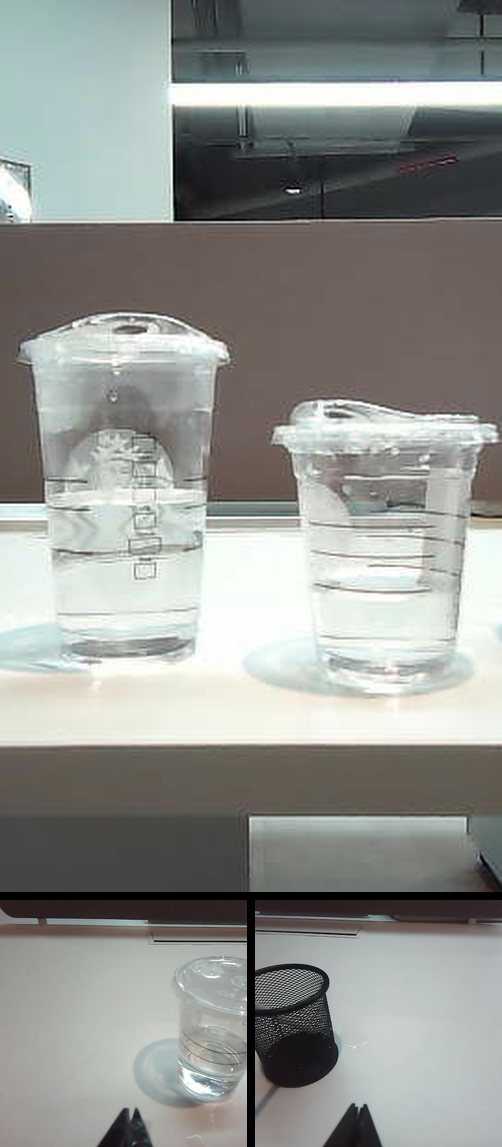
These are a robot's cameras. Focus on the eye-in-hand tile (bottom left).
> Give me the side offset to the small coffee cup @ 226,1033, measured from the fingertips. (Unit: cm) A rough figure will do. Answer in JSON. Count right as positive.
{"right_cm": 6}
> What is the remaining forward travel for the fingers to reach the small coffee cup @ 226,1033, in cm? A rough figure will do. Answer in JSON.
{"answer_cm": 9}
